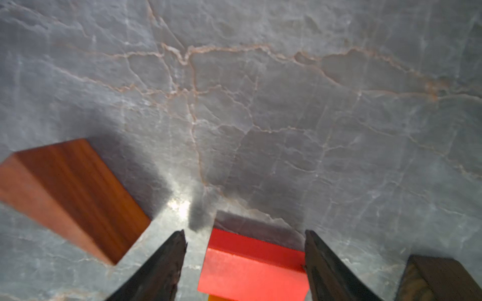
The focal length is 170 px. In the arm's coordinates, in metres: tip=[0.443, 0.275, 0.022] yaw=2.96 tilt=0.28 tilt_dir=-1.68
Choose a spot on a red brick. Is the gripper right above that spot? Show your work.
Red brick: at (252, 271)
Where the gripper would land: (241, 244)
Offset right in the picture ≈ 0.006 m
Offset up in the picture ≈ -0.011 m
Picture right, in the arm's axes = (cos(yaw), sin(yaw)) = (cos(2.96), sin(2.96)) = (-0.984, 0.181)
Picture up, in the arm's axes = (-sin(yaw), cos(yaw)) = (-0.181, -0.984)
Move = offset right · picture right + offset up · picture up = 0.006 · (-0.984, 0.181) + (-0.011) · (-0.181, -0.984) = (-0.004, 0.012) m
Target = tip + move = (0.443, 0.275) + (-0.004, 0.012) = (0.439, 0.287) m
Distance to move = √((-0.004)² + 0.012²) = 0.013 m
Lined up (within 0.02 m)? 0.013 < 0.02, so yes
